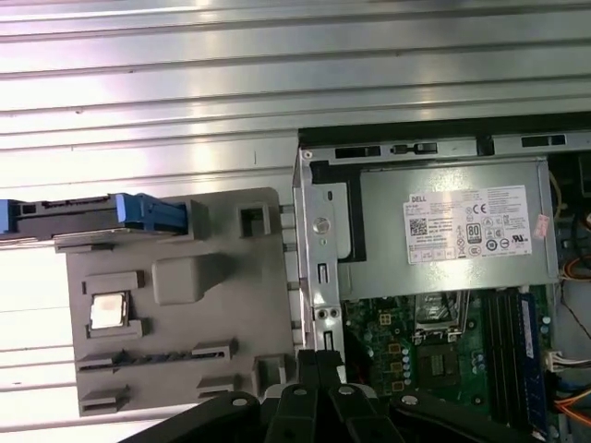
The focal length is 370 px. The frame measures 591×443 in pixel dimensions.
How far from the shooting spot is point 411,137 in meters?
0.212

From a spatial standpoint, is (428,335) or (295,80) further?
(295,80)

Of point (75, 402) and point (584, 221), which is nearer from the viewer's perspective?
point (584, 221)

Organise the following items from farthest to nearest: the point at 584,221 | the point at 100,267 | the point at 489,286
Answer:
the point at 100,267 → the point at 584,221 → the point at 489,286

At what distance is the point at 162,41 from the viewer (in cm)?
38.2

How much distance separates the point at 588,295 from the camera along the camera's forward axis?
37.6 cm

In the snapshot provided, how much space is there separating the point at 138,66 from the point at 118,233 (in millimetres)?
229

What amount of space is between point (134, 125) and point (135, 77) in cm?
5.1

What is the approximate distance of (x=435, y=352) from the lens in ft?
1.172

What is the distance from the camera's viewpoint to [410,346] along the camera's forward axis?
0.358m

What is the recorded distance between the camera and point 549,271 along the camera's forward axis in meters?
0.222

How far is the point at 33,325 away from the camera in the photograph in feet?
1.207

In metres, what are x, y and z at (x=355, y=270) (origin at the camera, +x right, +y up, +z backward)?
(0.036, -0.026, -0.219)

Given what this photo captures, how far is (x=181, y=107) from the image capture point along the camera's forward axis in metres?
0.380

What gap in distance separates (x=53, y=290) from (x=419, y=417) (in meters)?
0.388

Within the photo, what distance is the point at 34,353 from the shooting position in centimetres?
36.7

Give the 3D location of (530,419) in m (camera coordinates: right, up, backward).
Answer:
(0.227, -0.185, -0.347)

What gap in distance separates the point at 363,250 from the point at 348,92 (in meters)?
0.235

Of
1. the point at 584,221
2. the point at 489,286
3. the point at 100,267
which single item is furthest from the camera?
the point at 100,267

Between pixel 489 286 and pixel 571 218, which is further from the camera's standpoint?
pixel 571 218

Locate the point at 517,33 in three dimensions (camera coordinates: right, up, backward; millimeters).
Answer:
(241, 209, -390)

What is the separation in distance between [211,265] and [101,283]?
134 millimetres

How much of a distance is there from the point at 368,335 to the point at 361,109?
23.1 cm
